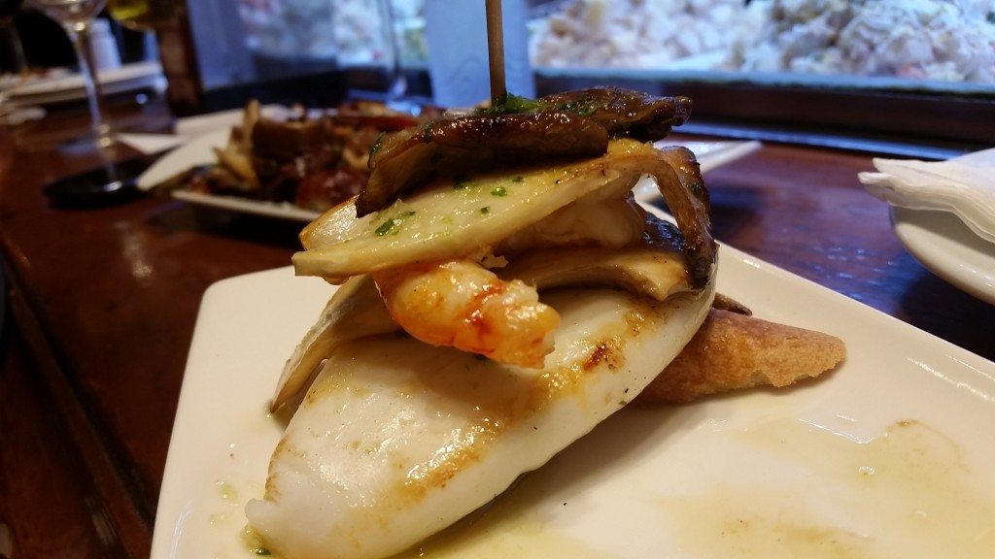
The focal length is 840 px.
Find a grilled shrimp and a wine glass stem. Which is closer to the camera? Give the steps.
Grilled shrimp: at (470, 310), depth ≈ 17.5 cm
Wine glass stem: at (89, 80), depth ≈ 56.6 cm
Depths: 17.5 < 56.6
Closer: grilled shrimp
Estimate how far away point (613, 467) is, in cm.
19.3
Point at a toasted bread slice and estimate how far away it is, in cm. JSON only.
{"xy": [743, 358], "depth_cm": 20.4}
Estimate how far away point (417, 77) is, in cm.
63.3
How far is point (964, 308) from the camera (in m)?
0.245
